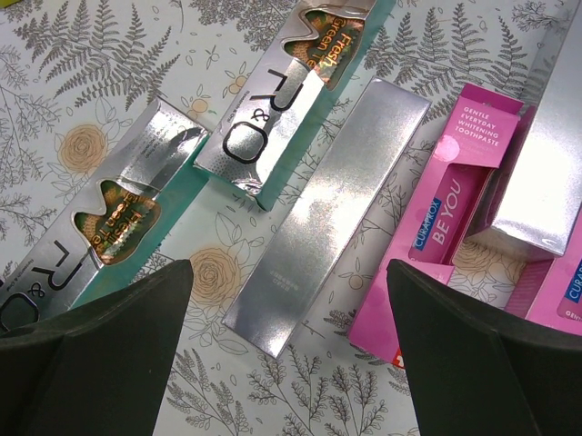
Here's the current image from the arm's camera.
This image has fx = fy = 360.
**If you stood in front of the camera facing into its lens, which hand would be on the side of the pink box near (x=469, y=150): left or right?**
Left.

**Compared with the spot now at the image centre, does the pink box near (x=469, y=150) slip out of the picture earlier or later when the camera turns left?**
Earlier.

